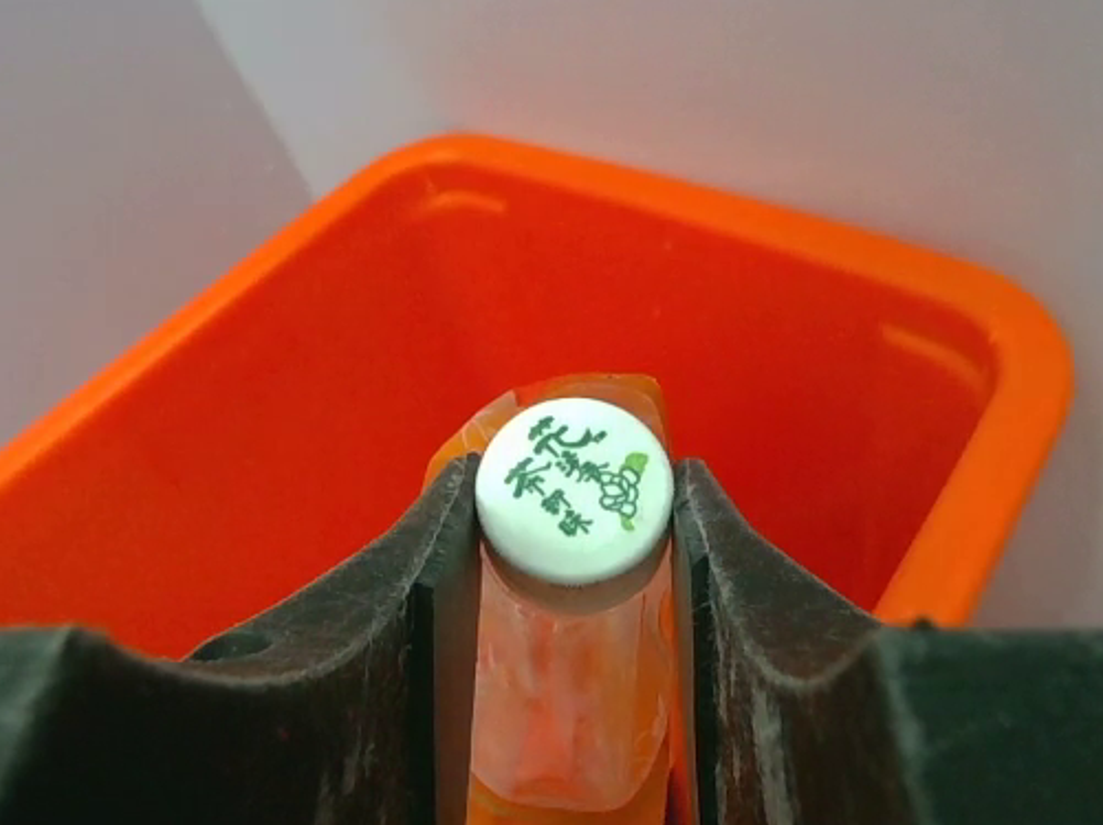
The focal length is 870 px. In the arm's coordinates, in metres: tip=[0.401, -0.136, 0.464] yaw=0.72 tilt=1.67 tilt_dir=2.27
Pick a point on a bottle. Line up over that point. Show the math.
Bottle: at (575, 669)
Spot straight below the gripper: (589, 482)
Gap right in the picture: about -0.012 m
Gap up in the picture: about -0.016 m
Picture right, in the arm's axes = (cos(yaw), sin(yaw)) = (cos(0.72), sin(0.72)) = (0.752, 0.659)
Picture up, in the arm's axes = (-sin(yaw), cos(yaw)) = (-0.659, 0.752)
Move = gap right * picture right + gap up * picture up = -0.012 * (0.752, 0.659) + (-0.016) * (-0.659, 0.752) = (0.002, -0.020) m
Goal = tip + move = (0.401, -0.136) + (0.002, -0.020) = (0.403, -0.156) m
Distance to move = sqrt(0.002^2 + (-0.020)^2) = 0.02010 m
Lined up already (within 0.02 m)? 0.02010 >= 0.02, so no
